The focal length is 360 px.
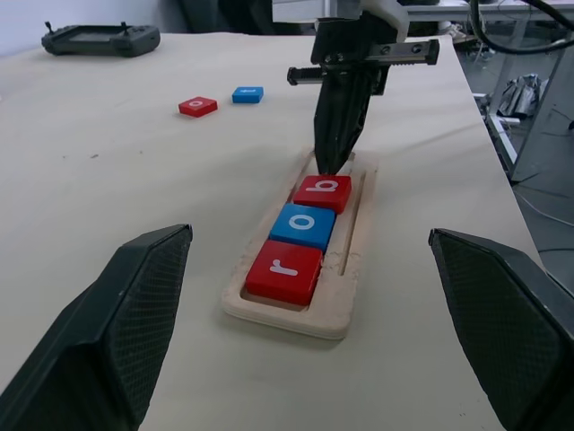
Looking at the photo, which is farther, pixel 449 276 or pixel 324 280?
pixel 324 280

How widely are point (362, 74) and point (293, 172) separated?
74 millimetres

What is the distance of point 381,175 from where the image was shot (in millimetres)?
234

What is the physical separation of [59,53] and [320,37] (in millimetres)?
597

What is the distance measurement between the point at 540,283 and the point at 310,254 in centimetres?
10.7

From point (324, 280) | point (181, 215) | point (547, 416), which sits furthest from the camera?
point (181, 215)

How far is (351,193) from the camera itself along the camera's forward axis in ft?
0.69

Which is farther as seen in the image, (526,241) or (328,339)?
(526,241)

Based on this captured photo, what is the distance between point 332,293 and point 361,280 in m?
0.02

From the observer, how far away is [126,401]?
0.203ft

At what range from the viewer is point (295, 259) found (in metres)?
0.16

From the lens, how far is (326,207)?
19.8cm

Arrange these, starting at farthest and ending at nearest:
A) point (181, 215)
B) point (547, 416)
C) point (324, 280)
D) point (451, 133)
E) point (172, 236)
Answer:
point (451, 133) > point (181, 215) > point (324, 280) > point (172, 236) > point (547, 416)

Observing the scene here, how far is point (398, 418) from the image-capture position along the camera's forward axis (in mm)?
110

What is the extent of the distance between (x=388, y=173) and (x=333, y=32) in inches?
3.71

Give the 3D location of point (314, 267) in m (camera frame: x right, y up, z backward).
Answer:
(0.012, -0.022, -0.159)

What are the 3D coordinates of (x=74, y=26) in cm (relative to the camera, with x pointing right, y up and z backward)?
(-38.4, 34.9, -63.4)

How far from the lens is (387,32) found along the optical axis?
0.21 m

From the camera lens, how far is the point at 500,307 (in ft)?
0.23

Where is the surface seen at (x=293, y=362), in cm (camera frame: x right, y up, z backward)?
(0.3, -5.6, -13.7)

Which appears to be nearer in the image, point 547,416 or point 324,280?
point 547,416

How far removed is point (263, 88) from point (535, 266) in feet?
1.26

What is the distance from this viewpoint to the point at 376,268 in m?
0.17
